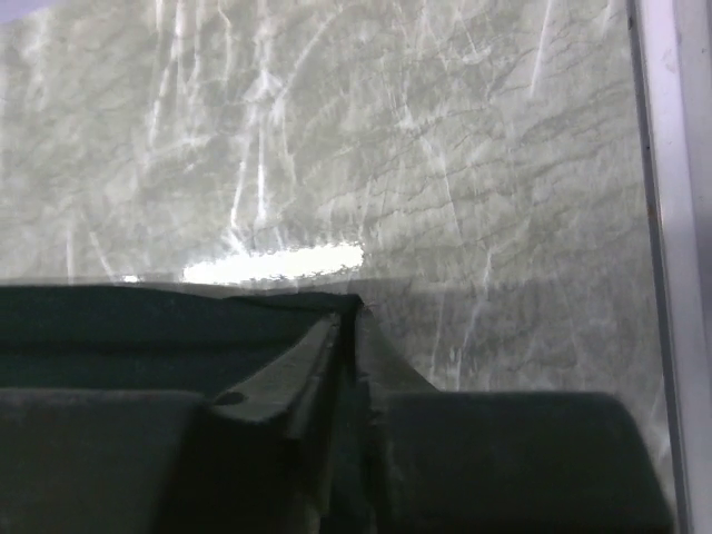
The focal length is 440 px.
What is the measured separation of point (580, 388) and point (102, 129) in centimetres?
22.3

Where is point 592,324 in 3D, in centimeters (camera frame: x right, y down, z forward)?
(7.3, 1.9, 13.9)

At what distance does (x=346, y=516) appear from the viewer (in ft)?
0.553

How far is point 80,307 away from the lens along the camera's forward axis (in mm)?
203

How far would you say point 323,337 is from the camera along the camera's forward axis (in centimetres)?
12.2

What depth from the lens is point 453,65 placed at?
0.479 feet

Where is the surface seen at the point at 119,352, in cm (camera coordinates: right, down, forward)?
(-11.0, 3.9, 19.5)

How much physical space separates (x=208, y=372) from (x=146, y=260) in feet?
0.192

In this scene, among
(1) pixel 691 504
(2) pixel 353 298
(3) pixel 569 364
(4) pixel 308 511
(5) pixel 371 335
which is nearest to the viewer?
(1) pixel 691 504

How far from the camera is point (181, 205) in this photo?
0.187m

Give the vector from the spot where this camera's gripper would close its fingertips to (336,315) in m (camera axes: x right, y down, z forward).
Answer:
(-0.005, 0.000, 0.012)

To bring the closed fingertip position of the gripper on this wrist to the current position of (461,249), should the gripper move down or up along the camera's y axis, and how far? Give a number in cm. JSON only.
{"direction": "up", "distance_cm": 2.4}

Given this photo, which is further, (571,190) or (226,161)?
(226,161)

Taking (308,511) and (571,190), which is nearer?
(308,511)

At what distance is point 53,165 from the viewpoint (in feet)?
0.686

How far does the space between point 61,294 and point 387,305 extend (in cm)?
16.2

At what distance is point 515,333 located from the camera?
14.7 centimetres

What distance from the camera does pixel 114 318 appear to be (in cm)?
19.6

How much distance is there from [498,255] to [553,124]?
45mm

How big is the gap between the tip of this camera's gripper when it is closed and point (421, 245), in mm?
36

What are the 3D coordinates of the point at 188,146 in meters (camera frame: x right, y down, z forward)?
(-0.074, -0.050, 0.183)

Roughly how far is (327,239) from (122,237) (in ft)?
0.336

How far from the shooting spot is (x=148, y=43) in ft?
0.608

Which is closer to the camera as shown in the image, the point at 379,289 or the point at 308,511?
the point at 308,511

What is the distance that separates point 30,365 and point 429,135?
0.217 metres

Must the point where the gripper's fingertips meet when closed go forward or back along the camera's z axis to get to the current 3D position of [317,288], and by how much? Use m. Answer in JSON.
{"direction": "forward", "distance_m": 0.020}

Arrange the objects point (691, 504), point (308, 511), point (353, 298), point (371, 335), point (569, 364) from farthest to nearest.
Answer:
point (353, 298)
point (569, 364)
point (371, 335)
point (308, 511)
point (691, 504)
